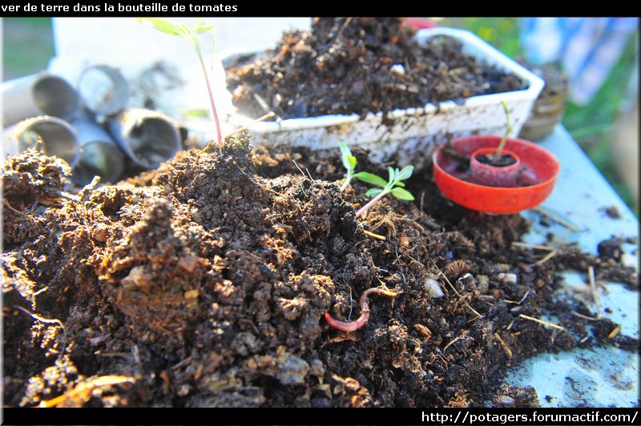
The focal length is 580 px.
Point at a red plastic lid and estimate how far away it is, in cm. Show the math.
Location: (496, 196)
Endpoints: (433, 172), (555, 178)
Size in the image = √((555 − 433)² + (178 − 172)²) = 122 px
Actual size ≈ 8.8 cm
Depth = focal length × actual size ÷ size in the image = 580 × 8.8 ÷ 122 = 41.8 cm
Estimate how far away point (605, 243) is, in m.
0.45
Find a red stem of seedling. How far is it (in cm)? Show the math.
Location: (212, 103)
Endpoints: (199, 54), (222, 146)
Size in the image = √((222 − 199)² + (146 − 54)²) = 95 px
Actual size ≈ 5.5 cm
Depth = focal length × actual size ÷ size in the image = 580 × 5.5 ÷ 95 = 33.6 cm
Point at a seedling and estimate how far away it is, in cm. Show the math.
Location: (197, 48)
Endpoints: (173, 22), (221, 147)
Size in the image = √((221 − 173)² + (147 − 22)²) = 134 px
Actual size ≈ 7.6 cm
Depth = focal length × actual size ÷ size in the image = 580 × 7.6 ÷ 134 = 32.9 cm
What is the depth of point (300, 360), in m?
0.29
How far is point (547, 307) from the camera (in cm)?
39.6
